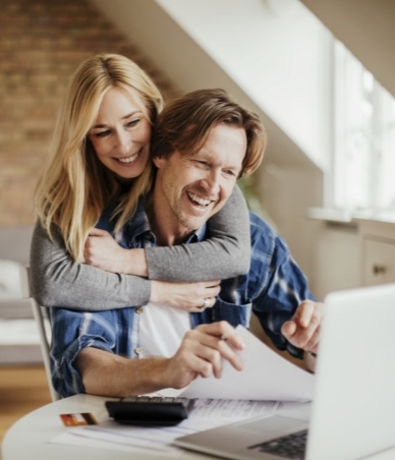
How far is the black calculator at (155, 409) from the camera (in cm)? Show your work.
Endpoints: (105, 407), (193, 407)
True size ≈ 13.1 cm
Size in pixels = 193 - 105 = 88 px
Focal length ≈ 1250 px
Distance from the camera = focal length · true size / size in pixels = 1250 · 13.1 / 88 = 186.1 cm
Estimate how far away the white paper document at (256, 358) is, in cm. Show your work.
Endpoints: (184, 390), (312, 394)
True size ≈ 20.5 cm
Size in pixels = √((312 - 184)² + (394 - 390)²) = 128 px
Distance from the camera = focal length · true size / size in pixels = 1250 · 20.5 / 128 = 200.2 cm
